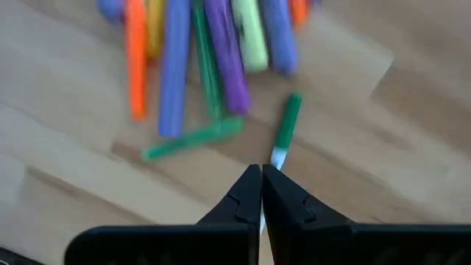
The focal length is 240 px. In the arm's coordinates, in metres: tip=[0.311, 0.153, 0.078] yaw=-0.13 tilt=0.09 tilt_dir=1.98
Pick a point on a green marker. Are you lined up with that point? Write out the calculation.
Green marker: pixel (226, 128)
Going straight down, the gripper lands at: (258, 124)
Gap right in the picture ≈ -0.025 m
Gap up in the picture ≈ -0.001 m
Picture right, in the arm's axes = (cos(yaw), sin(yaw)) = (cos(-0.13), sin(-0.13)) = (0.992, -0.130)
Picture up, in the arm's axes = (-sin(yaw), cos(yaw)) = (0.130, 0.992)
Move = gap right * picture right + gap up * picture up = -0.025 * (0.992, -0.130) + (-0.001) * (0.130, 0.992) = (-0.025, 0.002) m
Goal = tip + move = (0.311, 0.153) + (-0.025, 0.002) = (0.286, 0.155) m
Length of the move = sqrt((-0.025)^2 + 0.002^2) = 0.025 m
Lined up (within 0.02 m)? 0.025 >= 0.02, so no
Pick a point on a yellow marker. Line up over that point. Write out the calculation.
Yellow marker: pixel (154, 30)
Going straight down, the gripper lands at: (258, 124)
Gap right in the picture ≈ -0.074 m
Gap up in the picture ≈ 0.070 m
Picture right, in the arm's axes = (cos(yaw), sin(yaw)) = (cos(-0.13), sin(-0.13)) = (0.992, -0.130)
Picture up, in the arm's axes = (-sin(yaw), cos(yaw)) = (0.130, 0.992)
Move = gap right * picture right + gap up * picture up = -0.074 * (0.992, -0.130) + 0.070 * (0.130, 0.992) = (-0.064, 0.079) m
Goal = tip + move = (0.311, 0.153) + (-0.064, 0.079) = (0.247, 0.232) m
Length of the move = sqrt((-0.064)^2 + 0.079^2) = 0.102 m
Already lined up (within 0.02 m)? 0.102 >= 0.02, so no
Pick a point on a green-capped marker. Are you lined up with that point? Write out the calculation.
Green-capped marker: pixel (210, 77)
Going straight down, the gripper lands at: (258, 124)
Gap right in the picture ≈ -0.036 m
Gap up in the picture ≈ 0.038 m
Picture right, in the arm's axes = (cos(yaw), sin(yaw)) = (cos(-0.13), sin(-0.13)) = (0.992, -0.130)
Picture up, in the arm's axes = (-sin(yaw), cos(yaw)) = (0.130, 0.992)
Move = gap right * picture right + gap up * picture up = -0.036 * (0.992, -0.130) + 0.038 * (0.130, 0.992) = (-0.031, 0.042) m
Goal = tip + move = (0.311, 0.153) + (-0.031, 0.042) = (0.280, 0.195) m
Length of the move = sqrt((-0.031)^2 + 0.042^2) = 0.052 m
Lined up (within 0.02 m)? 0.052 >= 0.02, so no
